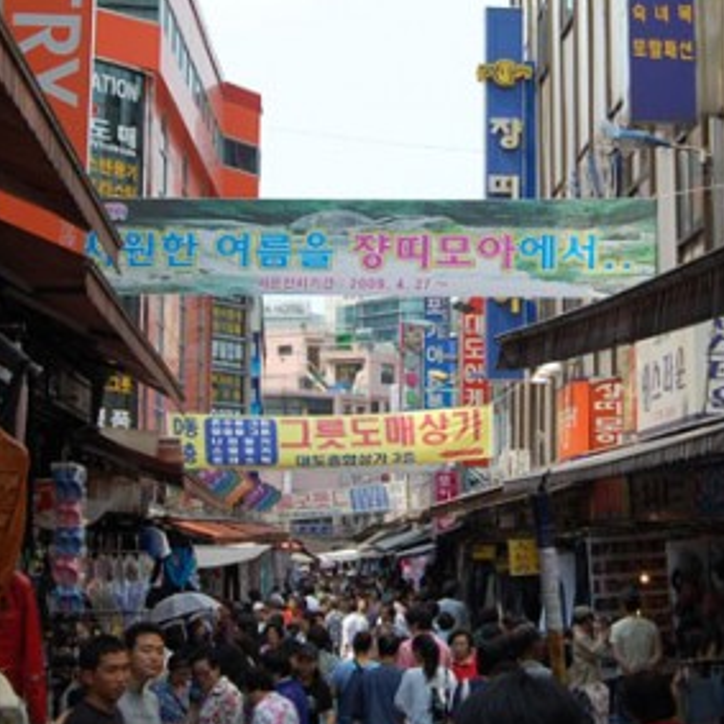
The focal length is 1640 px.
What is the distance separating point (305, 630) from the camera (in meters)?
18.5

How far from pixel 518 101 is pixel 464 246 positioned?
2069 centimetres

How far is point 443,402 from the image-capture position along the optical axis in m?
49.7

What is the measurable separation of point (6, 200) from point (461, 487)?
89.7ft

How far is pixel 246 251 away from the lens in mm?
18462

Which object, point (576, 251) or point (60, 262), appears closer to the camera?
point (60, 262)

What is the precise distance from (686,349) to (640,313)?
1102 centimetres

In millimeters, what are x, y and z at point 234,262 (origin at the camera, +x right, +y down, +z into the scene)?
(-1433, -1122, 18459)

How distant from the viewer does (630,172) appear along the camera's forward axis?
2563 centimetres

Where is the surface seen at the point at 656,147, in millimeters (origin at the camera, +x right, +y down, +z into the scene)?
(3846, -2806, 21251)

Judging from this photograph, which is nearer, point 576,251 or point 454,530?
point 576,251

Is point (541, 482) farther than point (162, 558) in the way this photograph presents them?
No

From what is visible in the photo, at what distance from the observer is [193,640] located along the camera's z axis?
50.6ft

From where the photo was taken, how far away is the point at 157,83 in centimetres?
4906

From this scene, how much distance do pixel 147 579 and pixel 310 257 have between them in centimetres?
403

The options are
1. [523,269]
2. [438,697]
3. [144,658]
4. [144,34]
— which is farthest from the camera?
[144,34]

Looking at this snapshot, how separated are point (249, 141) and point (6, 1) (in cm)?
6442

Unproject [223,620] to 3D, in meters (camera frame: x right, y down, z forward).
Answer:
(-1.58, 2.96, 19.21)

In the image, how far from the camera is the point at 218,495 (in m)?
32.1

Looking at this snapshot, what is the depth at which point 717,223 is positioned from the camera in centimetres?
1945

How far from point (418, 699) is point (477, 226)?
664 cm

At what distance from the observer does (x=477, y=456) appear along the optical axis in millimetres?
30044

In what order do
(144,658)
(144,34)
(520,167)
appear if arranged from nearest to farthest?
(144,658) < (520,167) < (144,34)
